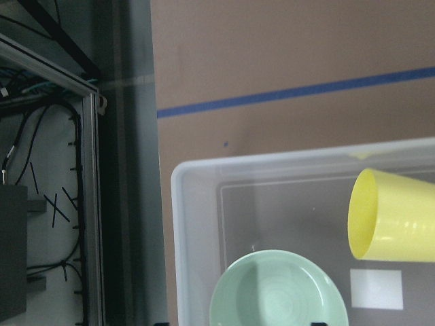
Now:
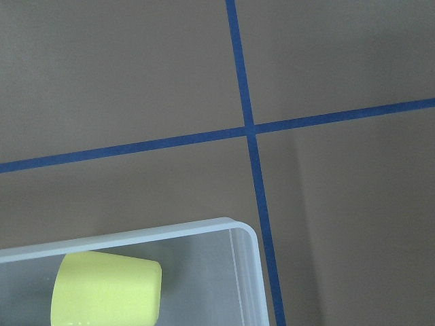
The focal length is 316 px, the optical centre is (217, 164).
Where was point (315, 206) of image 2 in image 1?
out of view
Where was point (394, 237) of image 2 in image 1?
out of view
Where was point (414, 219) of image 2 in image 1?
out of view
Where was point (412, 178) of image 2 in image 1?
out of view
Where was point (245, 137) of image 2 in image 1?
out of view
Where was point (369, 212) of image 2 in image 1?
out of view
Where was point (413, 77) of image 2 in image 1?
out of view
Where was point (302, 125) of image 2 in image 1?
out of view
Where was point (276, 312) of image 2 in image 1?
out of view
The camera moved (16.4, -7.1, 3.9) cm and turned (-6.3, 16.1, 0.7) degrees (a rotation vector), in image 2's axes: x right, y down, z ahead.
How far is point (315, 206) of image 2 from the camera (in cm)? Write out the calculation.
Same point in image 1: out of view, so can't triangulate
Depth by eye ≈ 33.4 cm
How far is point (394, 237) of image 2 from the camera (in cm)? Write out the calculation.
Same point in image 1: out of view, so can't triangulate
Depth by eye ≈ 33.5 cm
